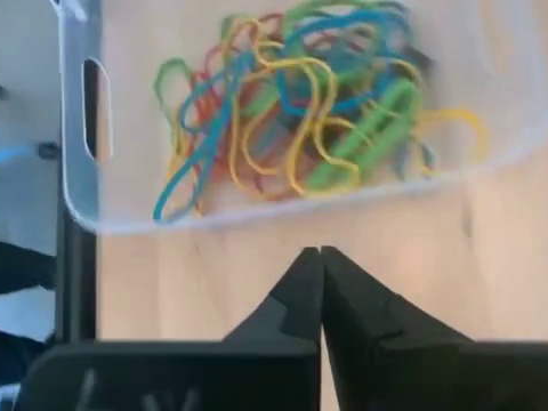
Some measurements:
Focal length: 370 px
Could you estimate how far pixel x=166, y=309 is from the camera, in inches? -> About 8.9 in
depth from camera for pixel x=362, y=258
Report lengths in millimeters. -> About 204 mm
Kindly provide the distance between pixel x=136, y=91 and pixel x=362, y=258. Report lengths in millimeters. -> About 186 mm
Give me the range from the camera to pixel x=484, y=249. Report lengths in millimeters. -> About 191 mm
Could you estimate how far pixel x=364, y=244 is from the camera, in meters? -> About 0.205 m
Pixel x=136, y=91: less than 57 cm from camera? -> Yes
